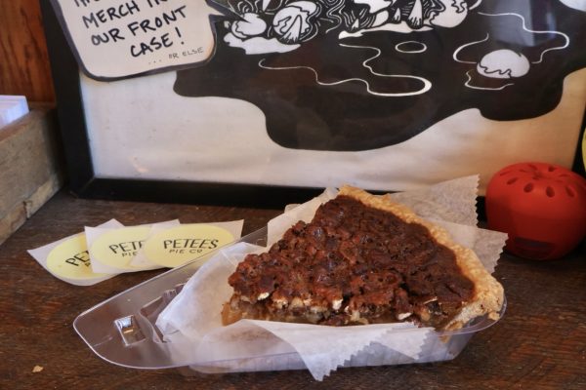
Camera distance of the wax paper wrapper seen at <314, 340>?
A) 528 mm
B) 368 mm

B) 368 mm

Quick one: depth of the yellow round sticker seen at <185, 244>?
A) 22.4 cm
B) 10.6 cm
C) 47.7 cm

C) 47.7 cm

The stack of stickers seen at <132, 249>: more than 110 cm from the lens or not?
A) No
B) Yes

A) No

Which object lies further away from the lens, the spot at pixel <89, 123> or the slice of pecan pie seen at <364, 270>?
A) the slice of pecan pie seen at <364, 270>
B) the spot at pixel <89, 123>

B) the spot at pixel <89, 123>

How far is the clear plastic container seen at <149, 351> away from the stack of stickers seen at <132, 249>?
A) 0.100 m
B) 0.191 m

A) 0.100 m

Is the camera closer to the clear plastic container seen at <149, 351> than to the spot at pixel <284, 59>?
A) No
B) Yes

B) Yes

